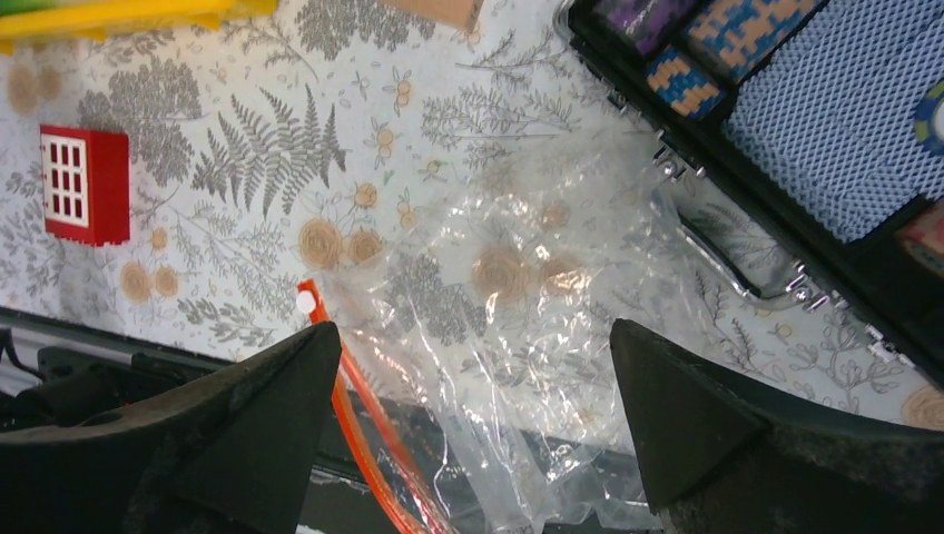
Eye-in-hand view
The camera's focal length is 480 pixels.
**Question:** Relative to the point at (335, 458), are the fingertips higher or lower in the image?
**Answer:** Higher

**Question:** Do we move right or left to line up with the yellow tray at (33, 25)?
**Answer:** Left

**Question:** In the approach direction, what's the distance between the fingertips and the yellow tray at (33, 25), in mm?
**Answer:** 290 millimetres

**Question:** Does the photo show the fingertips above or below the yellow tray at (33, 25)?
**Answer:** Below

